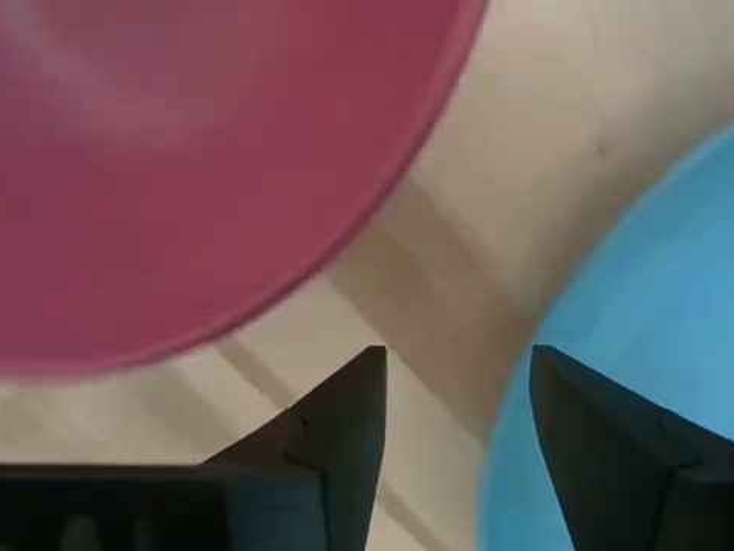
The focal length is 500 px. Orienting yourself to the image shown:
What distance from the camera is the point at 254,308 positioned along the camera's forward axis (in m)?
0.102

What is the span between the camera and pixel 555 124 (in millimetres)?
132

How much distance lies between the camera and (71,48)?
134mm

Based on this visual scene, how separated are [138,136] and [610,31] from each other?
0.127m

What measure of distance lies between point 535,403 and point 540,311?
55 millimetres

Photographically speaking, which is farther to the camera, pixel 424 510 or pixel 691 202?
pixel 424 510

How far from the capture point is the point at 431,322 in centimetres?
15.2

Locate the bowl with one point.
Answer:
(150, 169)

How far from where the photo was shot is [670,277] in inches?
5.30

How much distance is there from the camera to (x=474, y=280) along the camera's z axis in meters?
0.147

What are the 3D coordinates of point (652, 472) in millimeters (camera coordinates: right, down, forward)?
(35, 24, 58)

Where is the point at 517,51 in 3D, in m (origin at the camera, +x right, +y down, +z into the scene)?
(0.040, -0.059, 0.128)

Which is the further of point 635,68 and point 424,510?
point 424,510

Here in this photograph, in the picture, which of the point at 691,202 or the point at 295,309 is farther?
the point at 295,309

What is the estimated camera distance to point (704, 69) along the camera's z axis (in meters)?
0.123

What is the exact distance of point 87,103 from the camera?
135 mm

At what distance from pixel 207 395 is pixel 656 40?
0.167 metres

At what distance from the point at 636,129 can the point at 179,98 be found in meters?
0.122

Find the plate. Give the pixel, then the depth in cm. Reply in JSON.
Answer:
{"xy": [716, 306], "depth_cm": 13.6}
